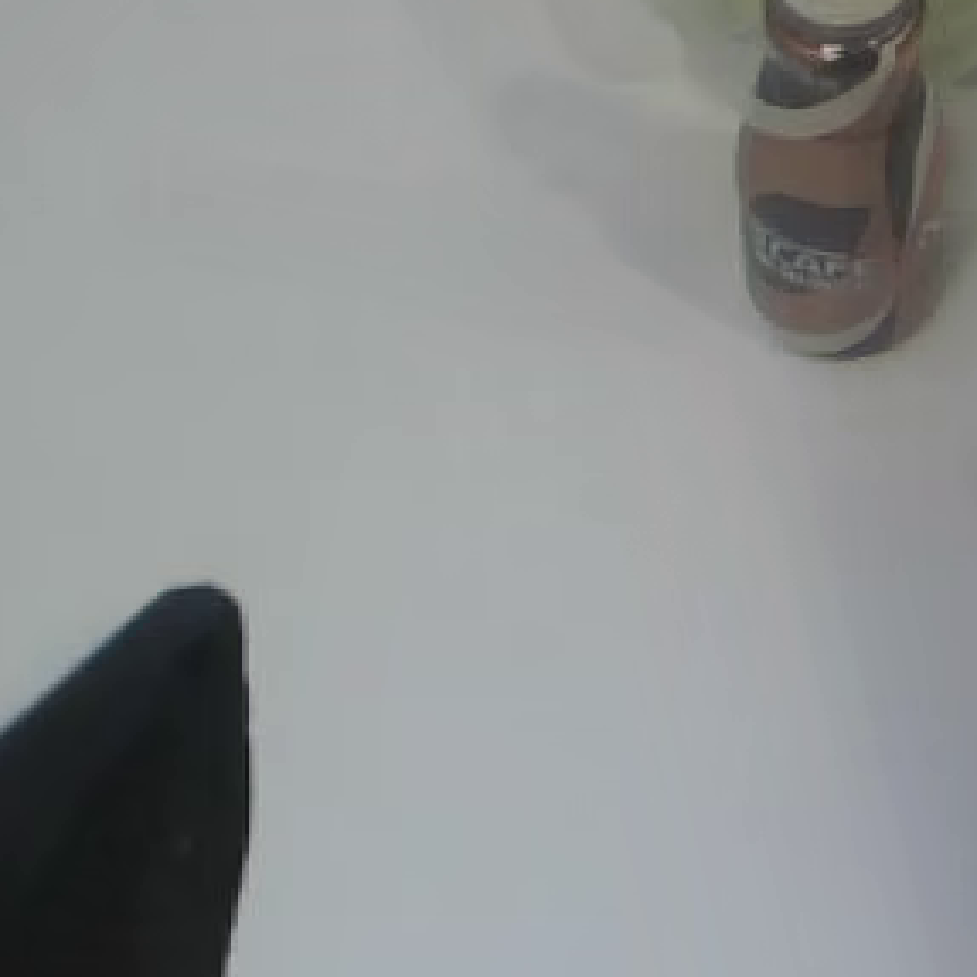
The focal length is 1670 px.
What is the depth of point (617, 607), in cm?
46.0
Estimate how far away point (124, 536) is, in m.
0.488
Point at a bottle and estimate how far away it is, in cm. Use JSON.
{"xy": [842, 154], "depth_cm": 40.5}
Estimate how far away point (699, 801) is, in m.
0.432
